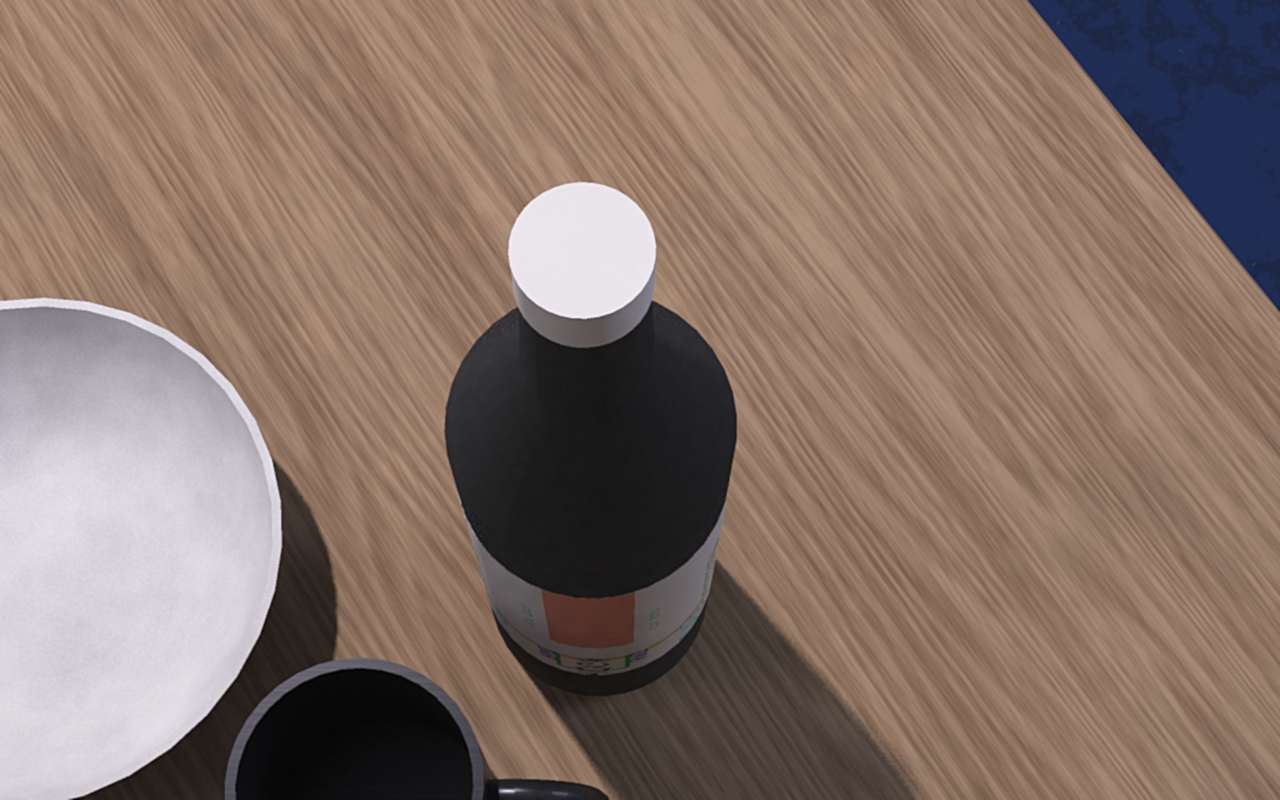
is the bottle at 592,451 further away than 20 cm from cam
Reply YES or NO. YES
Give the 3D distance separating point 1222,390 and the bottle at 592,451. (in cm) The distance from point 1222,390 to the bottle at 592,451 is 33.3 cm.
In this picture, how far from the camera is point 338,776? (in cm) The distance from the camera to point 338,776 is 65.8 cm.
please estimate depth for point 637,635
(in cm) The camera depth at point 637,635 is 58.6 cm.
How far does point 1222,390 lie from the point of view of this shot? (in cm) From the viewpoint of this photo, point 1222,390 is 70.9 cm away.
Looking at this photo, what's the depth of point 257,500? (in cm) The range from the camera to point 257,500 is 65.8 cm.
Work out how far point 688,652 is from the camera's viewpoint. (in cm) Point 688,652 is at a depth of 67.7 cm.
